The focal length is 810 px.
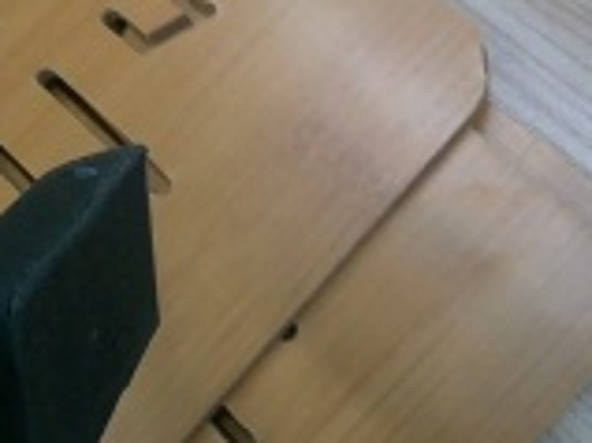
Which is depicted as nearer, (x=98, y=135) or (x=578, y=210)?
(x=578, y=210)

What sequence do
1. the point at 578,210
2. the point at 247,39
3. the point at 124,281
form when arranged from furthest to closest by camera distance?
the point at 247,39
the point at 578,210
the point at 124,281

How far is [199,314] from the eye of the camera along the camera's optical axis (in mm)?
128

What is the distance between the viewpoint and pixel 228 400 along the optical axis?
124 mm

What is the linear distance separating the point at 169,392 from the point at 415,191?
0.048 m

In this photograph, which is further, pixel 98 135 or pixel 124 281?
pixel 98 135

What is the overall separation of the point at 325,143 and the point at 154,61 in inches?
1.38

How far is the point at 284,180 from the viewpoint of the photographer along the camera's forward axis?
0.429ft

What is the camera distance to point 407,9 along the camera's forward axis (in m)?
0.134

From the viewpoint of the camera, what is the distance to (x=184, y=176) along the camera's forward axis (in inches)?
5.30

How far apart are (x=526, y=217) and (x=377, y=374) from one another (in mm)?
32

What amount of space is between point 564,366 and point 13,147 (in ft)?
0.320

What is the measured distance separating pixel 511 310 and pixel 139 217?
0.189 ft

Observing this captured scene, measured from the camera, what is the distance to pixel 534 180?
0.122 metres

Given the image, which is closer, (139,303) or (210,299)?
(139,303)

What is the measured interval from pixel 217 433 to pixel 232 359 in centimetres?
1.1

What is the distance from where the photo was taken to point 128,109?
0.140 meters

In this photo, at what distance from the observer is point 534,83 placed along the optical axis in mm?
133

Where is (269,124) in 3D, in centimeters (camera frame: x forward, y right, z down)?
(13.4, -0.4, -1.6)

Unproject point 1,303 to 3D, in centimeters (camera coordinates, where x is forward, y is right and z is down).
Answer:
(6.6, -2.3, 0.6)

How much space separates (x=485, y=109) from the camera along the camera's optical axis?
127mm

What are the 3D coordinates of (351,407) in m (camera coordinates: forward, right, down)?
(0.119, 0.008, 0.026)

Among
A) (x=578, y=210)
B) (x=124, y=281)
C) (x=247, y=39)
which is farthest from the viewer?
(x=247, y=39)
